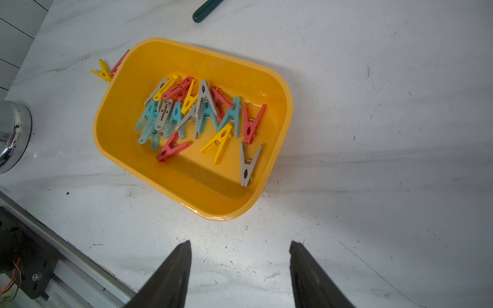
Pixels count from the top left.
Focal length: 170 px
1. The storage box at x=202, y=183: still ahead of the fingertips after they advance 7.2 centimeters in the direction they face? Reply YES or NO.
YES.
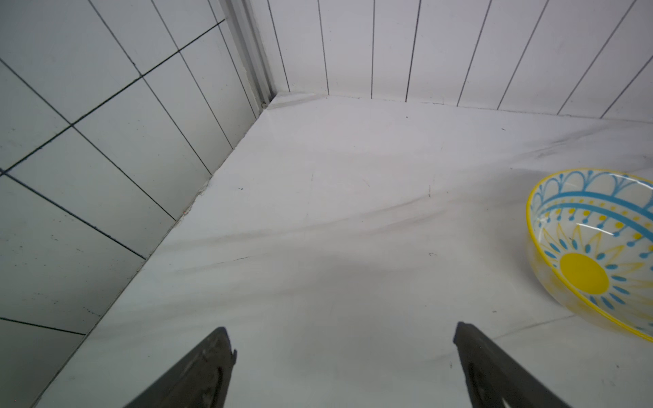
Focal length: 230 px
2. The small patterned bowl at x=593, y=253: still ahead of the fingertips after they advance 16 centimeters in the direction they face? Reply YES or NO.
NO.
